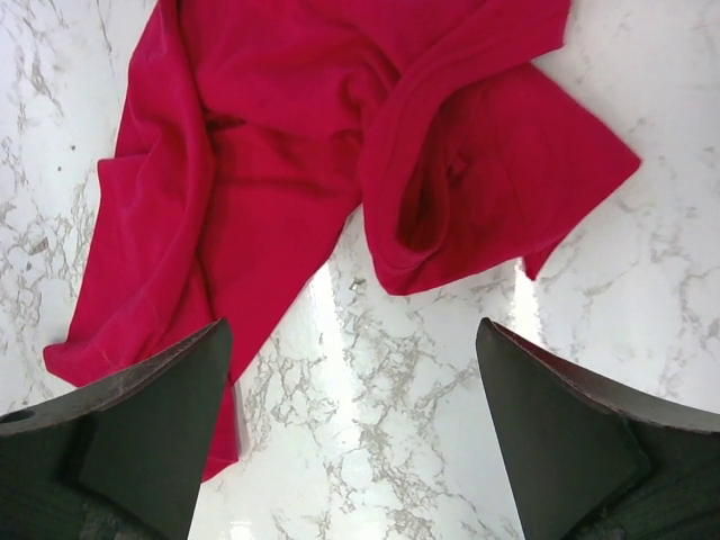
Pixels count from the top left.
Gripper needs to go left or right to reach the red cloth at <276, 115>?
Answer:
Easy: left.
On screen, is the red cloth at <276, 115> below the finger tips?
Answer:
No.
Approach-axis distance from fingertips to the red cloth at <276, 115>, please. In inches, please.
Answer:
Roughly 6.3 in ahead of the tips.
